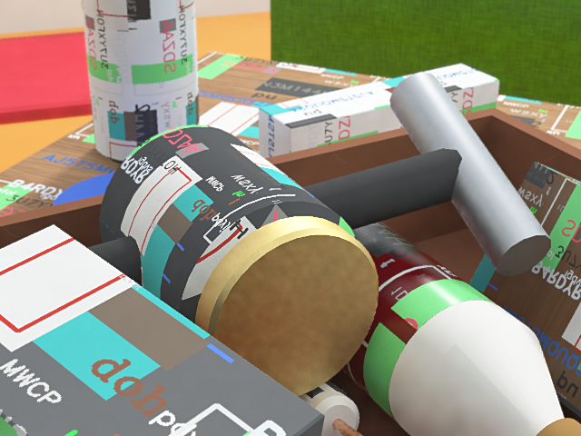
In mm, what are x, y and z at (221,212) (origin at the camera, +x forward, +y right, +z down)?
(405, -27, -2)

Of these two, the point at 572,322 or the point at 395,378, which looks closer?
the point at 395,378

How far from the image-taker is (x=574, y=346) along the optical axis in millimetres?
450

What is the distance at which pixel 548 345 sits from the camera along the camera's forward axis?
1.512 feet

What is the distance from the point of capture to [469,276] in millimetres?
582

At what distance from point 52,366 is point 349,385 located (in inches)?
8.71

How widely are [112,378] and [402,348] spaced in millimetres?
164

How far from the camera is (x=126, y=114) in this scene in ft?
2.299

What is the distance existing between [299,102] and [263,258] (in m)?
0.353

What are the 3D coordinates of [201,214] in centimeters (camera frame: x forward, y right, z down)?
(40.9, -3.5, -0.1)

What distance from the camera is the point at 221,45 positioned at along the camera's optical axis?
11.722 ft

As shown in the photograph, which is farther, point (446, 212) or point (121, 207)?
point (446, 212)

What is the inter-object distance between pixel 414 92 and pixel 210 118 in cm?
32.9

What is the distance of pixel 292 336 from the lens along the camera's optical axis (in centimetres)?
40.8

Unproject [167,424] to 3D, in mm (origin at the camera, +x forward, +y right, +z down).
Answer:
(281, -33, 56)

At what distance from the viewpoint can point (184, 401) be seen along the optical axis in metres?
0.289

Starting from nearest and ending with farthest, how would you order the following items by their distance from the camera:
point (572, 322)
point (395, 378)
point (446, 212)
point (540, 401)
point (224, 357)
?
point (224, 357) → point (540, 401) → point (395, 378) → point (572, 322) → point (446, 212)

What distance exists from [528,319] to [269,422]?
21.9 centimetres

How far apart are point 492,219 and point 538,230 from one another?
2.0cm

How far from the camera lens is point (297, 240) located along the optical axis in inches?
15.33

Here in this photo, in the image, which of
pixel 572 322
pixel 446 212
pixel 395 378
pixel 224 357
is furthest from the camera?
pixel 446 212

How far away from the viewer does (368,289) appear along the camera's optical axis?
0.418m
